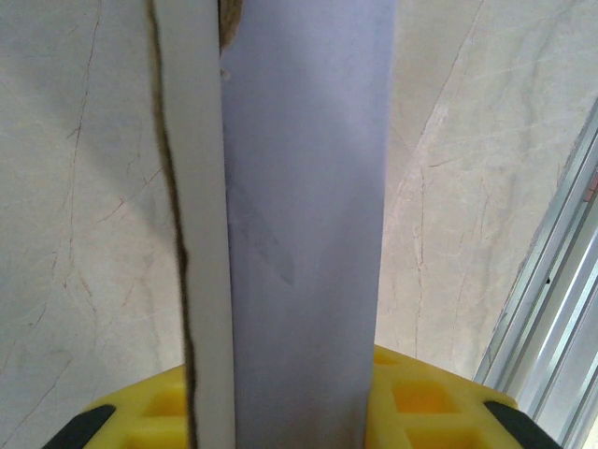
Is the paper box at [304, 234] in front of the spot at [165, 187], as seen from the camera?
yes
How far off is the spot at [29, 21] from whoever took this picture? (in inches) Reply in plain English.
The camera sees the spot at [29, 21] at a depth of 6.5 inches.
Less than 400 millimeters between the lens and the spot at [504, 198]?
yes
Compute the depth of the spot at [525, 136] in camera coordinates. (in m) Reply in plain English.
From where the picture was taken, the spot at [525, 136] is about 0.212 meters away.
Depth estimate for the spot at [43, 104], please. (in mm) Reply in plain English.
From where the picture was taken, the spot at [43, 104] is about 170 millimeters away.
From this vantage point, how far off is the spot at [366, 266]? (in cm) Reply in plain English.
The spot at [366, 266] is at a depth of 6.3 centimeters.
